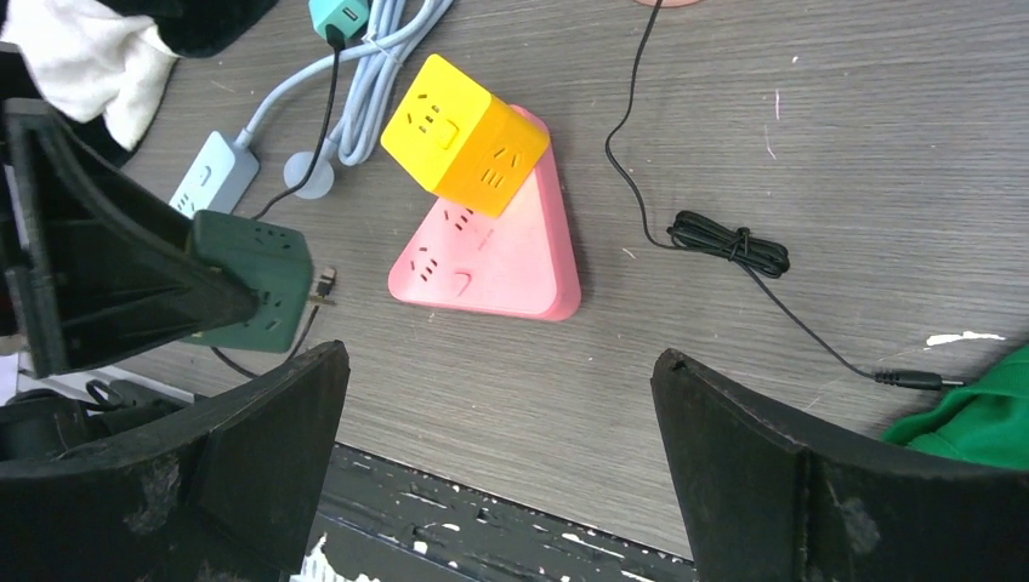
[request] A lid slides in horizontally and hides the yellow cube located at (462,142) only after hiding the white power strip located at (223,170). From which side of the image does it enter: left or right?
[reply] Left.
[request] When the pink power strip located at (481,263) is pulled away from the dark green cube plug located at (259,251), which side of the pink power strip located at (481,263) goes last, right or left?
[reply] Left.
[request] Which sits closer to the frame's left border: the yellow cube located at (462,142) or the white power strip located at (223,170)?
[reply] The white power strip.
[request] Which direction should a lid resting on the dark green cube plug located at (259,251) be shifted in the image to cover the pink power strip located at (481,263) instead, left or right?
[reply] Right.
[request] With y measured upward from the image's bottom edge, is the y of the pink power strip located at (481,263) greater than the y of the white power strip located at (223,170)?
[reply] No.
